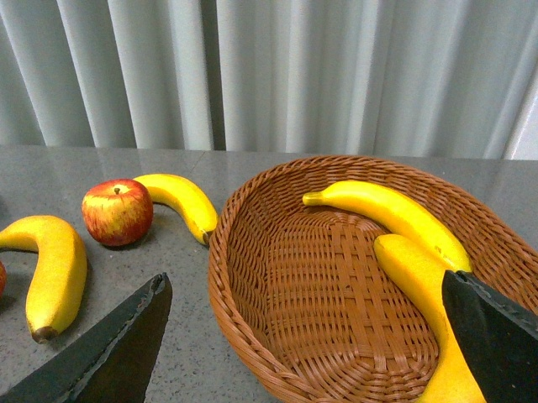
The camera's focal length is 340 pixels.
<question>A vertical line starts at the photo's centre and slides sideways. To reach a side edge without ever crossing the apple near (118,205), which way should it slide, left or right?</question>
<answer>right</answer>
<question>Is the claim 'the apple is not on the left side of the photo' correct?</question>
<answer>no</answer>
